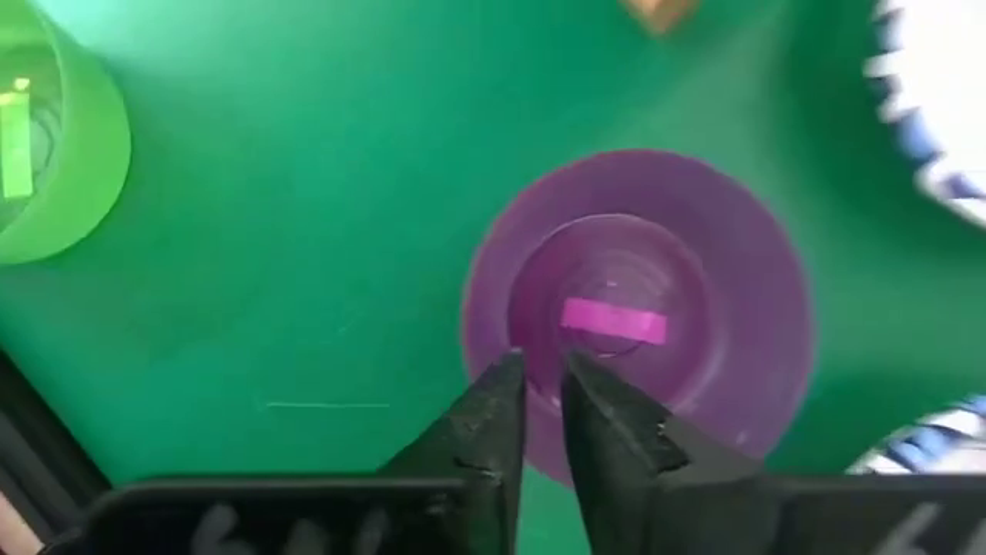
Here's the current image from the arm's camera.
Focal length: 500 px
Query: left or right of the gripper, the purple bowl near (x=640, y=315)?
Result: right
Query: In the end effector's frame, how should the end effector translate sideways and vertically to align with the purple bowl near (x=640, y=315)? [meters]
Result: right 0.047 meters; down 0.026 meters
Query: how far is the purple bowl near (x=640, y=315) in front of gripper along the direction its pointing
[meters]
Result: 0.089 meters
